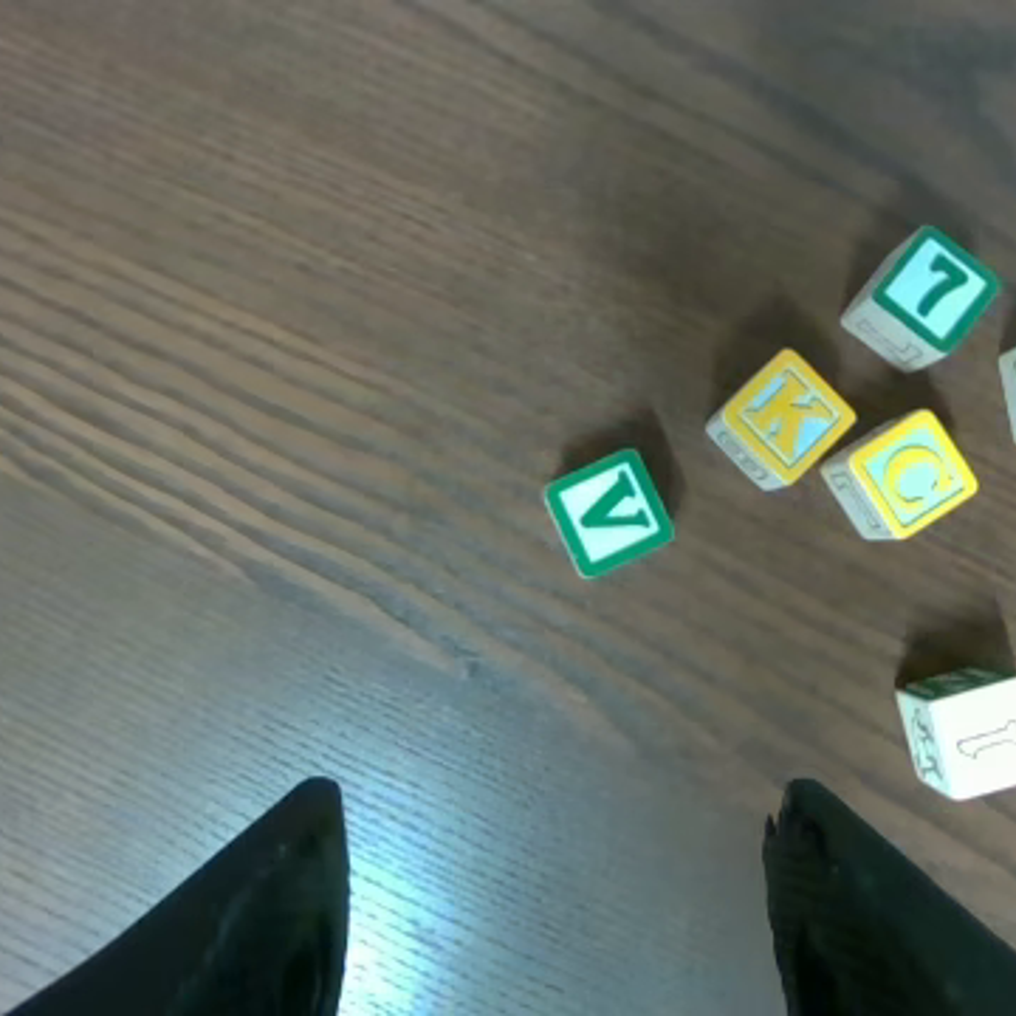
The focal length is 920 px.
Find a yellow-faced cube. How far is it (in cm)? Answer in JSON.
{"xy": [898, 478], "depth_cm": 27.0}
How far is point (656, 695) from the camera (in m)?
0.297
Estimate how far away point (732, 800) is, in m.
0.296
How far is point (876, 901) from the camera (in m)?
0.068
